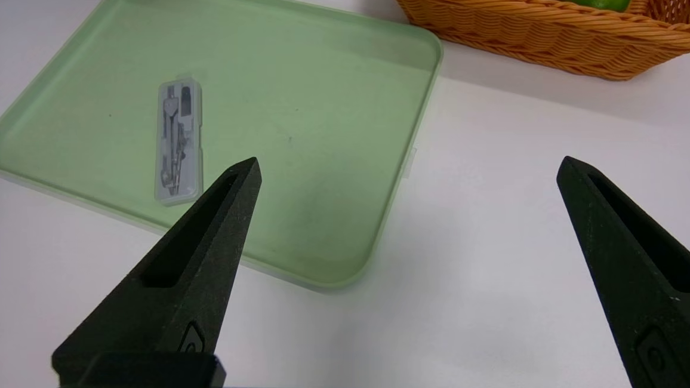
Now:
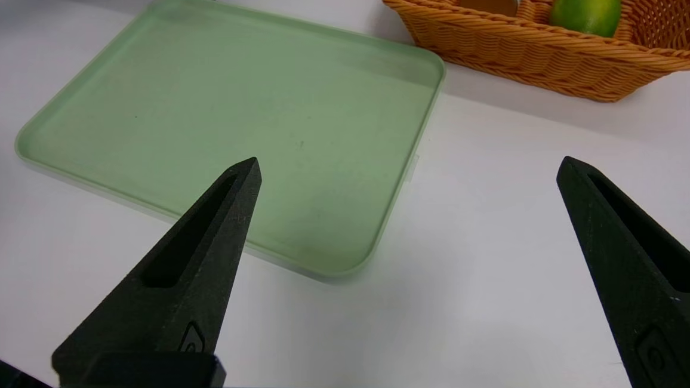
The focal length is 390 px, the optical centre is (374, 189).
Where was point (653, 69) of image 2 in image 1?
[674, 47]
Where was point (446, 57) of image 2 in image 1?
[443, 35]
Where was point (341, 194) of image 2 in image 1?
[335, 194]
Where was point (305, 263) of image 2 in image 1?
[300, 272]
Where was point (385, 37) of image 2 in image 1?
[376, 15]
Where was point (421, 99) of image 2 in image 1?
[418, 84]
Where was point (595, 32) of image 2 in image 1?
[609, 5]
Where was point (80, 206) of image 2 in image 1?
[58, 218]
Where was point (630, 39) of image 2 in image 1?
[645, 8]
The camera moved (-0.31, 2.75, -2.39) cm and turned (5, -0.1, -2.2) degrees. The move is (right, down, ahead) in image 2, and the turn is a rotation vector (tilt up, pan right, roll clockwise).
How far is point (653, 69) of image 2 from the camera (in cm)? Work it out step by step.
Same point in image 1: (674, 47)
Lens distortion: small
With the camera's turn undone = (674, 47) rotated by (-5, 0.1, 2.2) degrees = (672, 95)
Parallax in y = 95 - 69 = 26 px
Pixels from centre = 95 - 189 = -94 px
Depth = (focal length · move down - pixels from centre · move ahead) / parallax = (390 · 2.75 - (-94) · (-2.39)) / 26 = (1072.5 - 224.66) / 26 = 847.84 / 26 = 32.6 cm
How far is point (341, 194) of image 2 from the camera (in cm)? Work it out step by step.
Same point in image 1: (335, 194)
Lens distortion: small
With the camera's turn undone = (335, 194) rotated by (-5, 0.1, 2.2) degrees = (335, 227)
Parallax in y = 227 - 194 = 33 px
Pixels from centre = 227 - 189 = 38 px
Depth = (focal length · move down - pixels from centre · move ahead) / parallax = (390 · 2.75 - 38 · (-2.39)) / 33 = (1072.5 - (-90.82)) / 33 = 1163.32 / 33 = 35.3 cm
